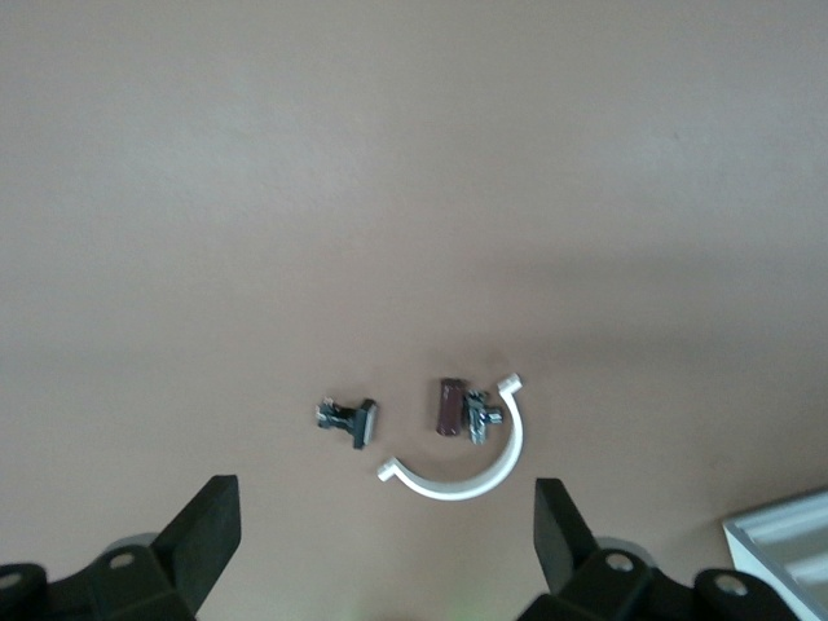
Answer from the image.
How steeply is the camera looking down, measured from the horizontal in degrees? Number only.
78
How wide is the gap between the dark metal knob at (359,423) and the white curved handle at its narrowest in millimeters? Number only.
38
